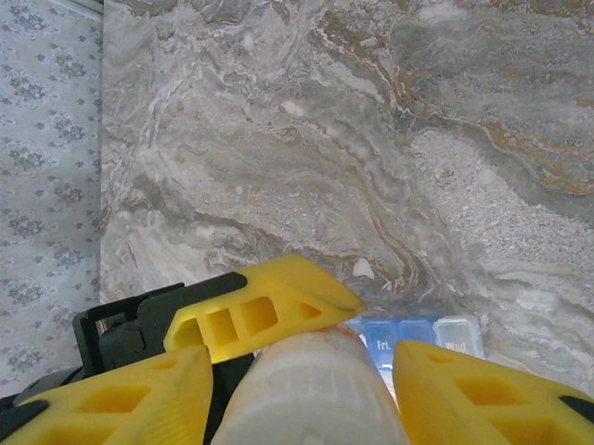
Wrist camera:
real distance the surface at [527, 45] to the surface at [119, 371]: 12 inches
camera depth of the surface at [527, 45]: 10 inches
measured distance the surface at [482, 269] to the surface at [445, 154]: 4 inches
depth of the surface at [119, 371]: 3 inches
line length the surface at [451, 167] to the surface at [270, 103]: 8 inches
the surface at [451, 167] depth estimate: 11 inches
camera range gap the surface at [270, 103] over the surface at [445, 154]: 4 inches
the surface at [482, 269] depth value: 11 inches
